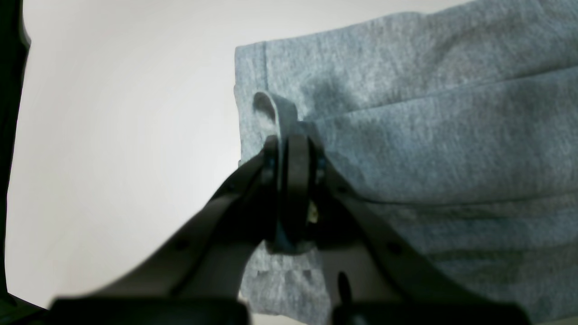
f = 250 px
- In this picture, how far from the camera is the point at 346,246 (centimetres)?
- Approx. 7.7 cm
- What's the depth of the point at 175,15 in this frame (centimetres)?
- Approx. 19.0 cm
- What distance separates the point at 482,276 from the camera (centimetres)?
- Approx. 13.1 cm
- Is the point at 422,267 more than 10 cm from where the picture was taken? Write 1 for yes and 0 for no.
- 0
- I'd like the distance from the camera to the point at 39,172. In centimetres, please.
- Approx. 24.3 cm
- Do you think the point at 123,168 or the point at 343,250 is closer to the camera?
- The point at 343,250
